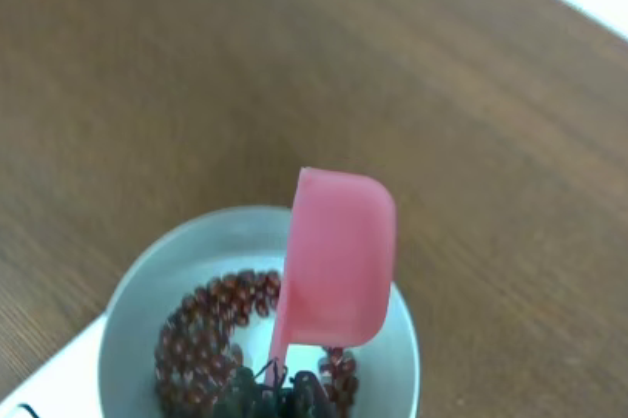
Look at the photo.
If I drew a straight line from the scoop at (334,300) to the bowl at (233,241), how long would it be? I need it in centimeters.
approx 12.0 cm

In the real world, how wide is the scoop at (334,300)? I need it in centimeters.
I'd say 2.4 cm.

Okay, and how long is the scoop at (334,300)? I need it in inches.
Around 1.5 in, longest side.

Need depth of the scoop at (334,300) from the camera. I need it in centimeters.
It's about 10.9 cm away.

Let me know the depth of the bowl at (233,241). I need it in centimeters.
It's about 22.4 cm away.

